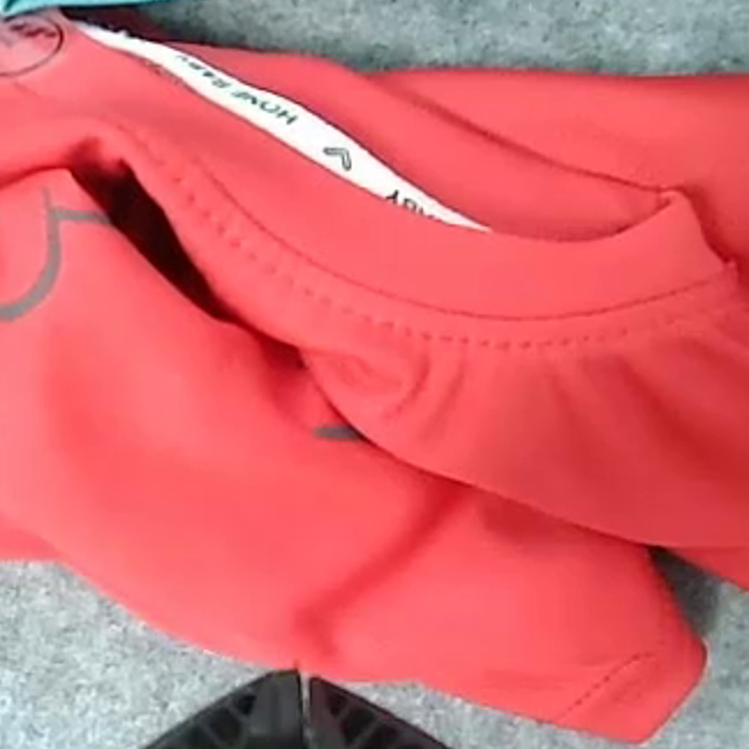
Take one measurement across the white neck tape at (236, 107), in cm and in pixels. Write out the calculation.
Actual size ≈ 6.7 cm
Edge pixels: (133, 37), (478, 230)
Apparent size = √((478 - 133)² + (230 - 37)²) = 395 px
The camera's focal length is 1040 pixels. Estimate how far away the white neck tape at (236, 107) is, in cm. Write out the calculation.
Depth = focal length × actual size / apparent size = 1040 × 6.7 / 395 = 17.6 cm
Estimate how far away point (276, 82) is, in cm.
17.6
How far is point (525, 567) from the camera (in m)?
0.181
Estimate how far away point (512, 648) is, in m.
0.184
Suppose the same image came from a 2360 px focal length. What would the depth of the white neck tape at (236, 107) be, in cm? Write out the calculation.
Depth = focal length × actual size / apparent size = 2360 × 6.7 / 395 = 40.0 cm
